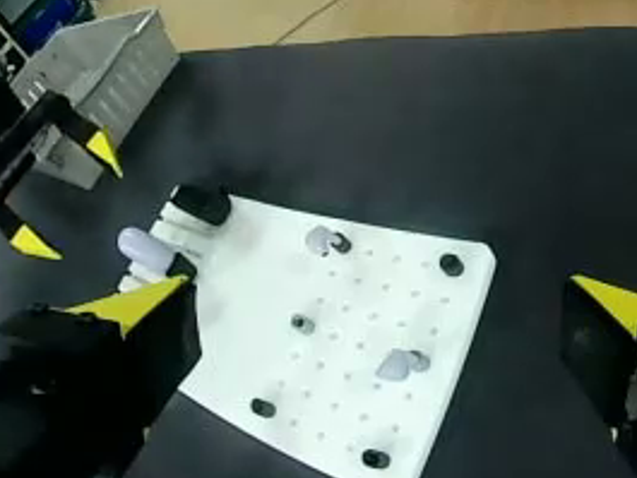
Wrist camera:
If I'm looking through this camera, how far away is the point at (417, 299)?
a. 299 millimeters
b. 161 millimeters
a
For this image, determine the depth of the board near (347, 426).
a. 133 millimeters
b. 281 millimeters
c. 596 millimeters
b
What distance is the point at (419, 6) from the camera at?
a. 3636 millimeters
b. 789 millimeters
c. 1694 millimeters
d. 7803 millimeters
c
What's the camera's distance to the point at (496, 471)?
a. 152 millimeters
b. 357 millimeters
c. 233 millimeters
c
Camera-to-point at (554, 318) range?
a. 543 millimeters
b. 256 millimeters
b
